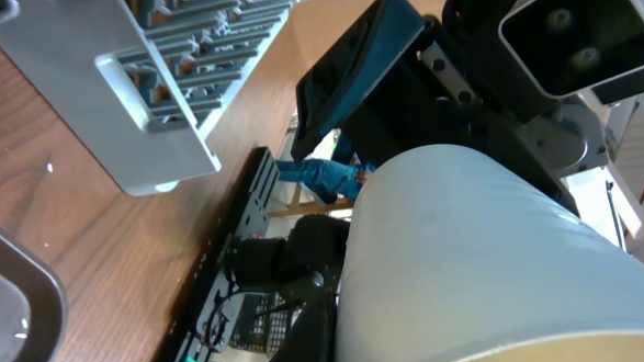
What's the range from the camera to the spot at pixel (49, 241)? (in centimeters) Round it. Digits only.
26
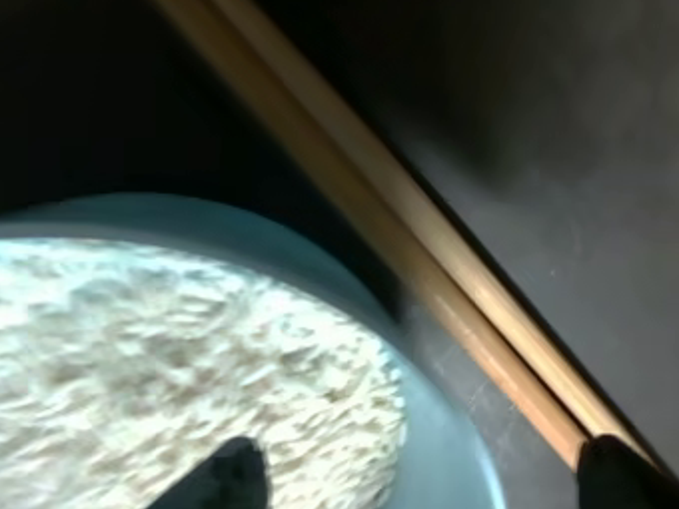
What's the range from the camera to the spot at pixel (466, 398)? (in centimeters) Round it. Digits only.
15
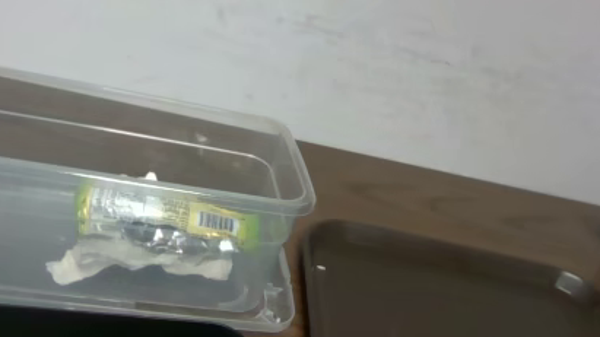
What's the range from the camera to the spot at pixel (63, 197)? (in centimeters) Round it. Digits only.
25
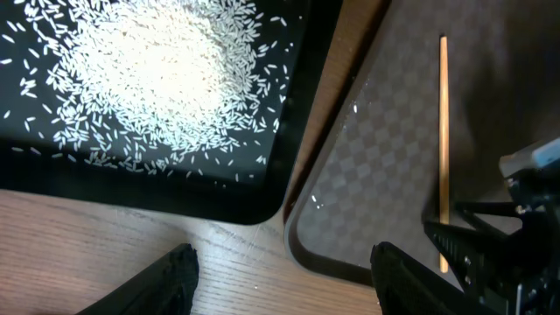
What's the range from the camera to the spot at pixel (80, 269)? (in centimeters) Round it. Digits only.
24
